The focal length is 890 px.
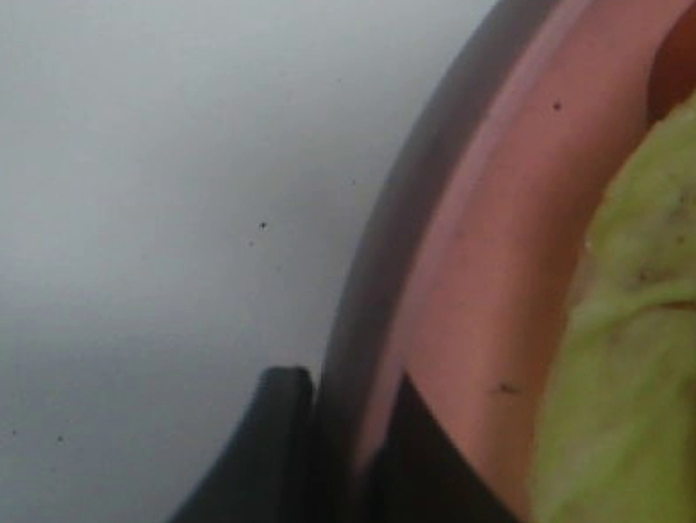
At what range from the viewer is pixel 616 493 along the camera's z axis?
0.12 metres

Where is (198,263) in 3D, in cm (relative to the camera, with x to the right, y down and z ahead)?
(-4.3, 0.0, 25.4)

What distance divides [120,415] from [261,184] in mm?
76

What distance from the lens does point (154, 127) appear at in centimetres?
24.0

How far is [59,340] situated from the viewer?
0.798 ft

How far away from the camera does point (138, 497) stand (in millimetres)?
264

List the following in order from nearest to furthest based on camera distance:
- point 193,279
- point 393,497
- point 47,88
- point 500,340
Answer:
point 393,497 → point 500,340 → point 47,88 → point 193,279

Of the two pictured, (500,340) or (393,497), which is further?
(500,340)

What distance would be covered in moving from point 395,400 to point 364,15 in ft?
0.58

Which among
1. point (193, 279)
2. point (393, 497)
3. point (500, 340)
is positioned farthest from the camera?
point (193, 279)

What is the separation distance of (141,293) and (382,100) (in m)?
0.09

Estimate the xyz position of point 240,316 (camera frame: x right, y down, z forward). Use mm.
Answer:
(-32, 16, 264)

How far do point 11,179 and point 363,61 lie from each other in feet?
0.34

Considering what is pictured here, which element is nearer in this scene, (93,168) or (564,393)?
(564,393)

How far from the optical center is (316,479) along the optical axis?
0.336ft

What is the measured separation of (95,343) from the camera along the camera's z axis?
0.25m

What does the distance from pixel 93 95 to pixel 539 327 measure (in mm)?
155

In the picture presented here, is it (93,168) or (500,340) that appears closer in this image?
(500,340)

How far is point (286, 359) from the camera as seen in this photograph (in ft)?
0.90

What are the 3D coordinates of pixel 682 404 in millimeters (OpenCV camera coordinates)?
(43, 18, 119)

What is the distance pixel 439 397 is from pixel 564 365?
0.02 m

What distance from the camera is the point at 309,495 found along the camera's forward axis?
0.10 metres

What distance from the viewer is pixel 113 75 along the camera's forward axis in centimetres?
23.2
